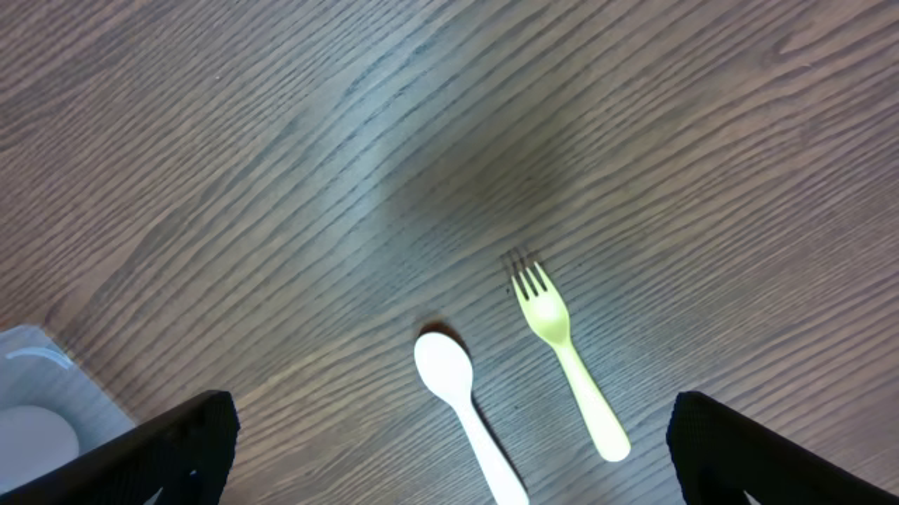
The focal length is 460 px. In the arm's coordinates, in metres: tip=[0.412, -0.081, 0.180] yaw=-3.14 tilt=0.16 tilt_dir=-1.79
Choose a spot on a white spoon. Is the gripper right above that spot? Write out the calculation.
White spoon: pixel (464, 407)
Spot straight below the gripper: (436, 225)
Offset right in the image ≈ 0.019 m
Offset up in the image ≈ -0.123 m
Image right, in the arm's axes = (cos(yaw), sin(yaw)) = (cos(-3.14), sin(-3.14)) = (-1.000, -0.002)
Image up, in the arm's axes = (-sin(yaw), cos(yaw)) = (0.002, -1.000)
Move = offset right × image right + offset up × image up = 0.019 × (-1.000, -0.002) + (-0.123) × (0.002, -1.000) = (-0.019, 0.123) m
Goal = tip + move = (0.412, -0.081) + (-0.019, 0.123) = (0.393, 0.042) m
Distance to move = √((-0.019)² + 0.123²) = 0.124 m
Lined up (within 0.02 m)? 0.124 ≥ 0.02, so no
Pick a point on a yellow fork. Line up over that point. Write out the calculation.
Yellow fork: pixel (569, 357)
Spot straight below the gripper: (436, 225)
Offset right in the image ≈ 0.085 m
Offset up in the image ≈ -0.084 m
Image right, in the arm's axes = (cos(yaw), sin(yaw)) = (cos(-3.14), sin(-3.14)) = (-1.000, -0.002)
Image up, in the arm's axes = (-sin(yaw), cos(yaw)) = (0.002, -1.000)
Move = offset right × image right + offset up × image up = 0.085 × (-1.000, -0.002) + (-0.084) × (0.002, -1.000) = (-0.085, 0.084) m
Goal = tip + move = (0.412, -0.081) + (-0.085, 0.084) = (0.327, 0.003) m
Distance to move = √((-0.085)² + 0.084²) = 0.120 m
Lined up before the move (within 0.02 m)? 0.120 ≥ 0.02, so no
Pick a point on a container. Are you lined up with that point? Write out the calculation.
Container: pixel (30, 368)
Spot straight below the gripper: (436, 225)
Offset right in the image ≈ -0.269 m
Offset up in the image ≈ -0.099 m
Image right, in the arm's axes = (cos(yaw), sin(yaw)) = (cos(-3.14), sin(-3.14)) = (-1.000, -0.002)
Image up, in the arm's axes = (-sin(yaw), cos(yaw)) = (0.002, -1.000)
Move = offset right × image right + offset up × image up = -0.269 × (-1.000, -0.002) + (-0.099) × (0.002, -1.000) = (0.269, 0.100) m
Goal = tip + move = (0.412, -0.081) + (0.269, 0.100) = (0.681, 0.019) m
Distance to move = √(0.269² + 0.100²) = 0.287 m
Lined up (within 0.02 m)? 0.287 ≥ 0.02, so no
